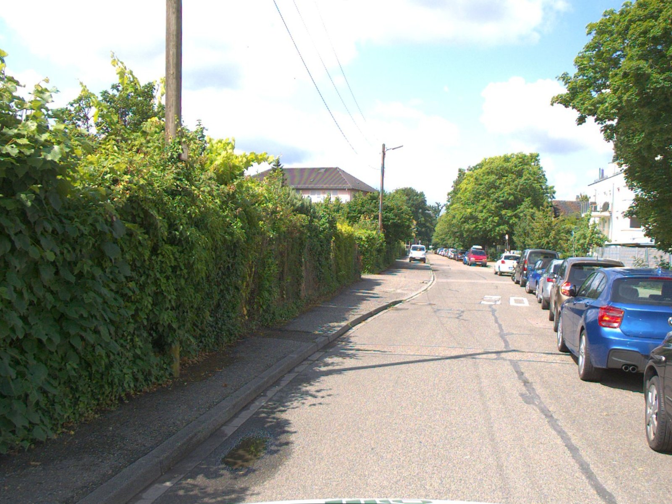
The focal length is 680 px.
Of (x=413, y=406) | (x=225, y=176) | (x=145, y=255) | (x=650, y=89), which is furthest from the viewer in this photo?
(x=650, y=89)

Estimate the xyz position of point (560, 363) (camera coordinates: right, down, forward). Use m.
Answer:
(3.28, 1.55, 9.89)

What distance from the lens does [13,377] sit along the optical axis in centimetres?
434

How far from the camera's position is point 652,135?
2446 centimetres

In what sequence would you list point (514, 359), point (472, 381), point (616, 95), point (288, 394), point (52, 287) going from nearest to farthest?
point (52, 287), point (288, 394), point (472, 381), point (514, 359), point (616, 95)

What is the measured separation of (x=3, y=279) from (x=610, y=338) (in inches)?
258

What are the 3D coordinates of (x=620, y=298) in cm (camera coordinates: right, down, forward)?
(342, 54, 811)

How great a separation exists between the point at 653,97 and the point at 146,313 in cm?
2192

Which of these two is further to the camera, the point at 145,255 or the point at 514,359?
the point at 514,359

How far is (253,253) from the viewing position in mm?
9871

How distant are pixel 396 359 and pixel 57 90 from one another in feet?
20.8

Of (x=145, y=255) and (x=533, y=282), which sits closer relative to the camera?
(x=145, y=255)

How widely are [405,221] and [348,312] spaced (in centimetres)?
3333

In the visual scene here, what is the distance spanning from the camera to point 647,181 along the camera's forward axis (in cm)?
2832

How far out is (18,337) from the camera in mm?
4590

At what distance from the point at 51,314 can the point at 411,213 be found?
45.2m

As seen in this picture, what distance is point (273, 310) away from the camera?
12482mm

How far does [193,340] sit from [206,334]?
1178 mm

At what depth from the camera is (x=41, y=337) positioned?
4.83 m

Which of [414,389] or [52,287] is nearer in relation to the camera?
[52,287]

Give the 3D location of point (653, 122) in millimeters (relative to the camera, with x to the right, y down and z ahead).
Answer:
(11049, -4292, 23466)

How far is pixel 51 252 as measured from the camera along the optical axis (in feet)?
15.3

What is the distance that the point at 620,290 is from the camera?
30.2 ft
